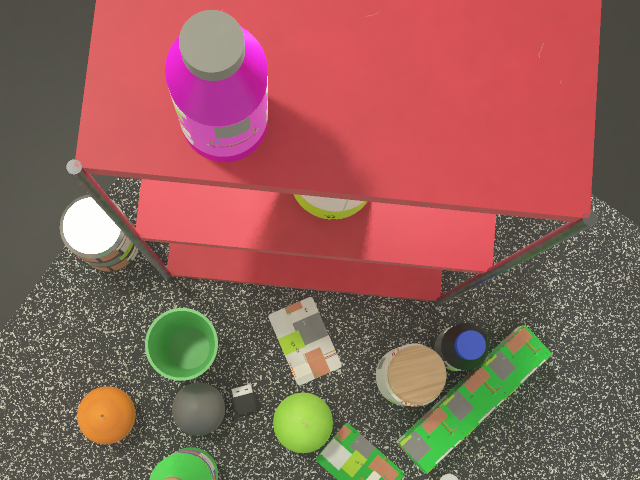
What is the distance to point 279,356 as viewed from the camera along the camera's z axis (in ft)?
3.782

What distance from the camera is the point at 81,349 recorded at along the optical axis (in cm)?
114.3

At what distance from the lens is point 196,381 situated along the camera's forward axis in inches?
45.05

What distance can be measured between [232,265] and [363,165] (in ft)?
1.821

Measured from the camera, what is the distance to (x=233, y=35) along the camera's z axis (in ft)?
1.562

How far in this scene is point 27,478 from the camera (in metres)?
1.120

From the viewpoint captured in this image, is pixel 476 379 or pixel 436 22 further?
pixel 476 379

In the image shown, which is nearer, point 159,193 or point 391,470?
point 159,193

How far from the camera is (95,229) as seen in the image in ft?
3.416

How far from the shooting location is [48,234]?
6.578 feet

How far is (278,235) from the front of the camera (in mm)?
880

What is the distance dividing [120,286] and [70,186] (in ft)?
3.012

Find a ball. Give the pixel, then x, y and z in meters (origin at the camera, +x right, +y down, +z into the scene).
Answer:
[198, 409], at (-0.127, 0.178, 1.084)

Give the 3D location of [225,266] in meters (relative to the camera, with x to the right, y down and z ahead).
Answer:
(-0.105, 0.029, 1.148)

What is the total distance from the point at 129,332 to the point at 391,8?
62.9cm

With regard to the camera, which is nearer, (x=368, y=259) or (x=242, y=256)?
(x=368, y=259)

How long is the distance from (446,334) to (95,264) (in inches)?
14.87

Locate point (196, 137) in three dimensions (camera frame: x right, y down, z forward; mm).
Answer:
(-67, -56, 564)

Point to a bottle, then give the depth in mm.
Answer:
(219,86), 493 mm
